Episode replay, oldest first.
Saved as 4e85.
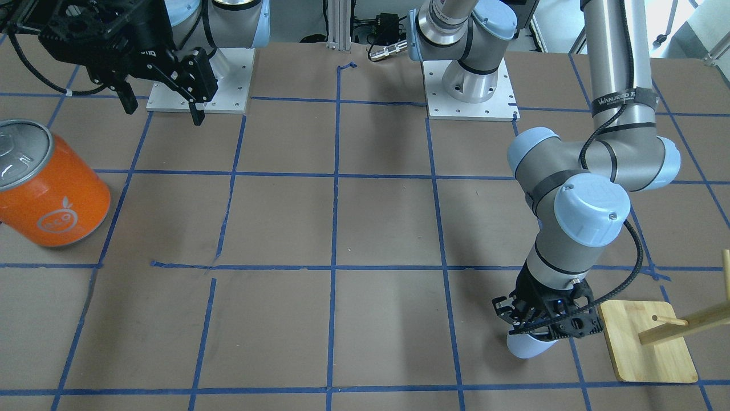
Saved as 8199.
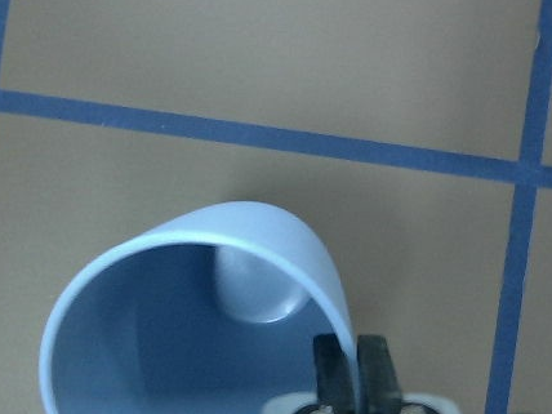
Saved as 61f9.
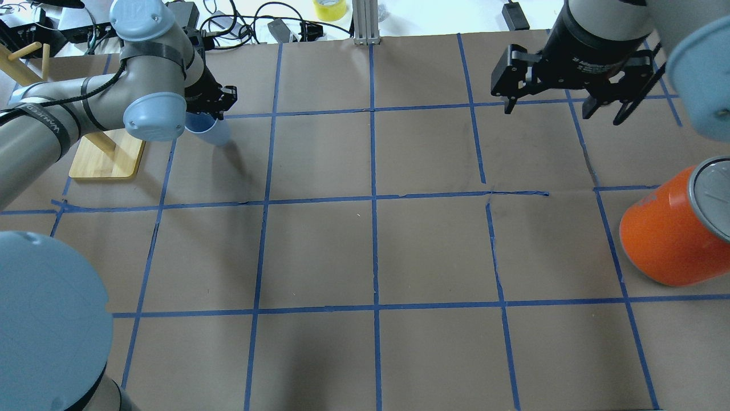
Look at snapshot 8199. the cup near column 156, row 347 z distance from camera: 19.5cm.
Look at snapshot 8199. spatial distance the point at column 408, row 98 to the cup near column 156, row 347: 14.8cm.
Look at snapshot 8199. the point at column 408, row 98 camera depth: 26.0cm.
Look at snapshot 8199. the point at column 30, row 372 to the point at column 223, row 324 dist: 9.5cm.
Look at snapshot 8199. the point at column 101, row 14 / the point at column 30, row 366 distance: 15.6cm.
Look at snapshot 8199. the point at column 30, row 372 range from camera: 26.6cm.
